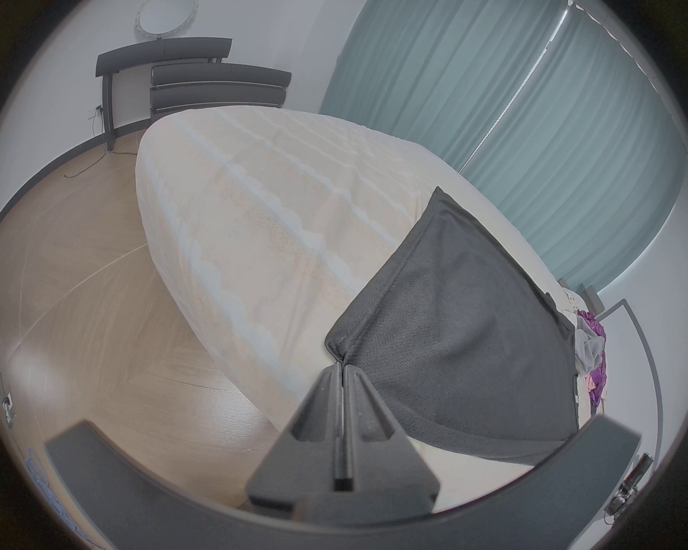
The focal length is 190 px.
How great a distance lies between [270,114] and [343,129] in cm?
21.2

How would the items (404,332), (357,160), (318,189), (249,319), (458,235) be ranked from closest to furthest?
(249,319), (404,332), (318,189), (458,235), (357,160)

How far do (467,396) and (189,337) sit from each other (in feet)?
1.919

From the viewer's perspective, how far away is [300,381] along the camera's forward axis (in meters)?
0.094

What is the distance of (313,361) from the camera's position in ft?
0.326

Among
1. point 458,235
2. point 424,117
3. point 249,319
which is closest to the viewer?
point 249,319

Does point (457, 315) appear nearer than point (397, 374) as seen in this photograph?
No

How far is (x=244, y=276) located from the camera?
0.111 metres

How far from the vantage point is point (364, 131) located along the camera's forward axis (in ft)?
1.756

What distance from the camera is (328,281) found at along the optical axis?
129 mm

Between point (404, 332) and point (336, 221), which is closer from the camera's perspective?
point (404, 332)

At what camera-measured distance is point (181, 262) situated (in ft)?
0.386

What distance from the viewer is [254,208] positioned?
140mm

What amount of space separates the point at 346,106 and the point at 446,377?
2.332 m

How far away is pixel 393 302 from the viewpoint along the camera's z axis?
0.136m

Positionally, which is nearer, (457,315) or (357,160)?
(457,315)

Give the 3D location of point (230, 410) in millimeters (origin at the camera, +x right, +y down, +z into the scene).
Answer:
(-279, 334, 349)

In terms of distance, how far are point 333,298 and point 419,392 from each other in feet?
0.280

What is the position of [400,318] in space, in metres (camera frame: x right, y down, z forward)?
(0.041, 0.032, 0.130)

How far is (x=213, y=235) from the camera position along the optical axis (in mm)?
118

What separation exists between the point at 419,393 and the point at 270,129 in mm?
394

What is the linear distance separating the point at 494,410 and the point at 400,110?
6.559ft

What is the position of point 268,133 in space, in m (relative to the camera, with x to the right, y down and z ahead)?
(-0.119, -0.222, 0.236)
